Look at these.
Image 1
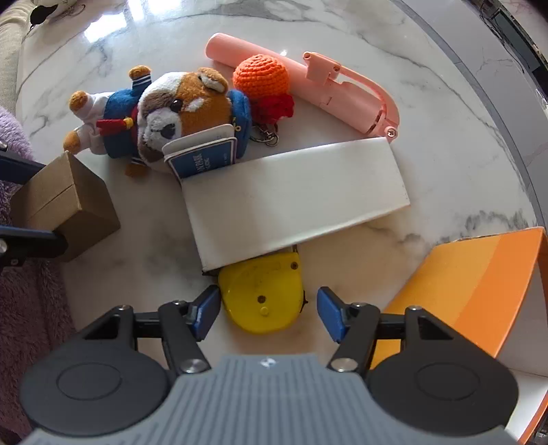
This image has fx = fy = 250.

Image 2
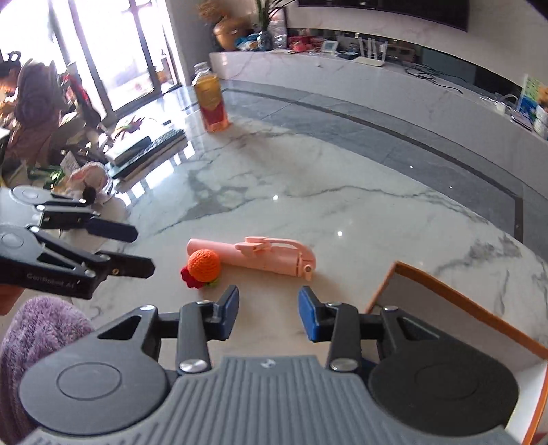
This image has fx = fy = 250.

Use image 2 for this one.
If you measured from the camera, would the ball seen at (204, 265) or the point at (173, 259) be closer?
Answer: the ball seen at (204, 265)
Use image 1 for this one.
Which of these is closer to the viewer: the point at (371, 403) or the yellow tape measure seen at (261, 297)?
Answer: the point at (371, 403)
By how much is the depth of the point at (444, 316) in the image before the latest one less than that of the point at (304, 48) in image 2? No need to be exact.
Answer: 146cm
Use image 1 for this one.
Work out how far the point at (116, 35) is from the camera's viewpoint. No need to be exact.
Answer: about 19cm
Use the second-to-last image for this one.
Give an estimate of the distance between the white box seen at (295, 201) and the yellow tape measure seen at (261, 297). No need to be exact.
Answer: about 6cm
